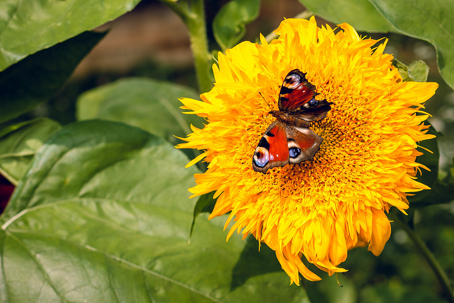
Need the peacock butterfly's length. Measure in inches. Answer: Around 2.0 inches long.
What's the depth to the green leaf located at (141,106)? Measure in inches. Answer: Close to 19.2 inches.
